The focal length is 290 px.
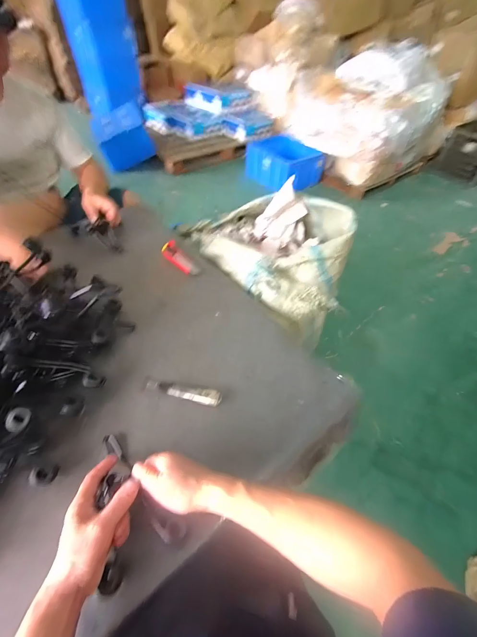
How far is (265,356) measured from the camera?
0.616 metres

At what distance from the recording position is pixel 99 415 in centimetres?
52.4

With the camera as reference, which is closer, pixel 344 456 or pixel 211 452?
pixel 211 452

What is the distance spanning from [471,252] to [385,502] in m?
1.882

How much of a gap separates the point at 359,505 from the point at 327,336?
84.5 cm

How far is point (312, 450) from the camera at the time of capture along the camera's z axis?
20.29 inches

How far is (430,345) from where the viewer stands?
1.525 meters

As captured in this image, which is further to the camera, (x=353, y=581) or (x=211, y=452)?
(x=211, y=452)

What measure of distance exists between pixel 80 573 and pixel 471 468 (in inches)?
57.10

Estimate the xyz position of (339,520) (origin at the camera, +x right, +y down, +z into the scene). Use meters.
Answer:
(0.113, 0.228, 0.327)

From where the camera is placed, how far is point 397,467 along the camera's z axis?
45.85 inches

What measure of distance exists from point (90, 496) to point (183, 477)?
5.08 inches

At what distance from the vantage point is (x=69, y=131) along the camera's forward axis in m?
0.983

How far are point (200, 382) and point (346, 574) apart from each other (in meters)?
0.359

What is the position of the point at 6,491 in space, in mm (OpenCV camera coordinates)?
(-346, 258, 433)

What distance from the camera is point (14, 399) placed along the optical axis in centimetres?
47.8

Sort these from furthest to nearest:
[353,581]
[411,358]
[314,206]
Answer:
[411,358]
[314,206]
[353,581]

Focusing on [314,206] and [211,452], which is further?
[314,206]

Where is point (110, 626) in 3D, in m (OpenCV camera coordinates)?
(-0.155, 0.372, 0.351)

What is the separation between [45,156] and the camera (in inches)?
37.69

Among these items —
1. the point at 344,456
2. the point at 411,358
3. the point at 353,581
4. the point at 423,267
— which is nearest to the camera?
the point at 353,581

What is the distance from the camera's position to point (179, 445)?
499 mm

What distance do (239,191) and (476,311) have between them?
2.044m
